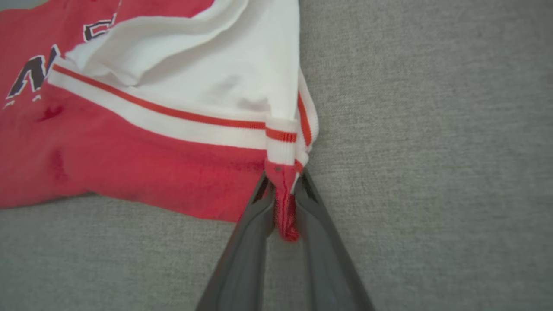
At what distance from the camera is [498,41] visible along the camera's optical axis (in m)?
0.096

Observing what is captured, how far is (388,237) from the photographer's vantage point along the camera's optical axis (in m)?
0.084

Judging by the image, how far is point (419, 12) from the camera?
11.1 cm

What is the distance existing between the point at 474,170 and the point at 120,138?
16.9cm

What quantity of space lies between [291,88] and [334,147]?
0.033 meters

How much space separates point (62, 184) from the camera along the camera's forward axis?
12.0 cm

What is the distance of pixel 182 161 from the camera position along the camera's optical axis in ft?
0.350

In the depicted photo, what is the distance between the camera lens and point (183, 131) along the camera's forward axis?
0.352ft

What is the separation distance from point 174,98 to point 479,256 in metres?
0.151

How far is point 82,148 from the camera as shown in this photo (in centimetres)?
11.5

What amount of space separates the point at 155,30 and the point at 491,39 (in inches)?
6.77

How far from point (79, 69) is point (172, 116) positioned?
0.228 feet

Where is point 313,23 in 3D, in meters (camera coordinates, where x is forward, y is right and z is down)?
(0.124, 0.022, -0.078)

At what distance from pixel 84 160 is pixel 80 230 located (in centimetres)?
4.2

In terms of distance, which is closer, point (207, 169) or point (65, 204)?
point (207, 169)

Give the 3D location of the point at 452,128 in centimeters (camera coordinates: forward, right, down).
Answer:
(8.9, 7.6, -1.1)

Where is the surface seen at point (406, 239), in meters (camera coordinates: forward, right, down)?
(0.082, 0.051, 0.033)

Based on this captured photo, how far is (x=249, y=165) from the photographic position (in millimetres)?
101

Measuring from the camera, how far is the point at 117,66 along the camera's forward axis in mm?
114

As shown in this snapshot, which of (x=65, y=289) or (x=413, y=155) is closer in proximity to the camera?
(x=413, y=155)
